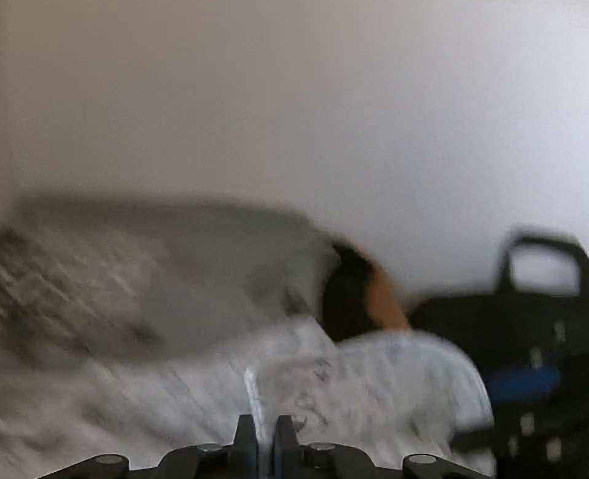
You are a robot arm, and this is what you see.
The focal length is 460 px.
**Question:** Which one is farther, camera-wise: the surface at <201, 327> or the surface at <247, 30>?
**Answer:** surface at <247, 30>

**Question:** Which one is farther, camera-wise: the surface at <4, 402> or the surface at <334, 62>?
**Answer:** surface at <334, 62>

**Question:** Which one is farther, camera-wise: the surface at <355, 241> or the surface at <231, 18>?
**Answer:** surface at <355, 241>

**Question:** distance camera the surface at <151, 157>
(Unit: centimeters) Digits only.
**Answer:** 45.8

**Question:** What's the straight distance from the surface at <201, 327> over to the surface at <334, 62> (centimeters)? Digits only.
**Answer:** 29.6

